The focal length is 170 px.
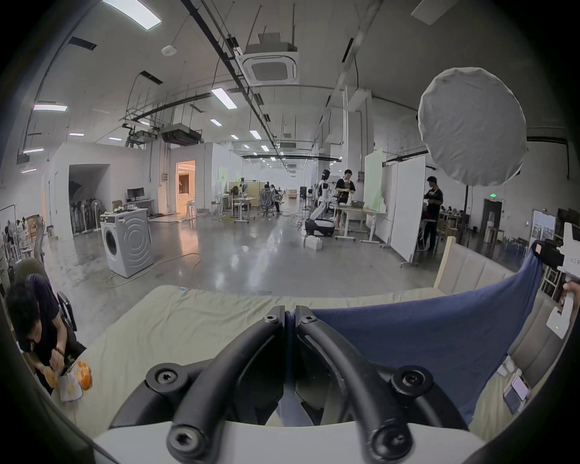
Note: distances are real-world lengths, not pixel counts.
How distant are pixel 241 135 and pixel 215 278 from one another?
7.02 m

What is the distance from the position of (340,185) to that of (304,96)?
13.352 ft

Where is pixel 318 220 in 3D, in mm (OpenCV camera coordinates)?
(664, -279, 4039)

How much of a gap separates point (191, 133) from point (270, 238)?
543.5 cm

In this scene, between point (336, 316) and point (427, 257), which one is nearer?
point (336, 316)

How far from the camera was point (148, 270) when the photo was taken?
1.94m

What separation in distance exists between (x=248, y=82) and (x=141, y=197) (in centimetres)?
612.3

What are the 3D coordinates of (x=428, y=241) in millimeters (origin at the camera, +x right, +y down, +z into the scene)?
(3410, 217, 3369)

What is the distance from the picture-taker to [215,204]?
6.29m

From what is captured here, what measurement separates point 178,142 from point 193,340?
24.438ft

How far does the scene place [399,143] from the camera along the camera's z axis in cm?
558.0

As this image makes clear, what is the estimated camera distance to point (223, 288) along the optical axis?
183.7 centimetres

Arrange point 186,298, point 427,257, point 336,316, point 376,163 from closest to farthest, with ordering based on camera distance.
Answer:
point 336,316 → point 186,298 → point 427,257 → point 376,163

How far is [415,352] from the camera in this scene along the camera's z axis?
0.11 m

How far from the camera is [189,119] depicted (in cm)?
515.3

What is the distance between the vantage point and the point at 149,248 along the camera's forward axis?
1992 millimetres

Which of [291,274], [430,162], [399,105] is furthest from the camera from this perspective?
[430,162]

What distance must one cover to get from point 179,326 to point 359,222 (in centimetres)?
531.9

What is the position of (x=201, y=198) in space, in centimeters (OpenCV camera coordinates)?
(-362.0, -141.7, 633.8)

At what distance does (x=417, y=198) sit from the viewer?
221.7 cm

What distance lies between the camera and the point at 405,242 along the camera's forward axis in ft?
8.58

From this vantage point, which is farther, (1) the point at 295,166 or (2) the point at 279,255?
(1) the point at 295,166
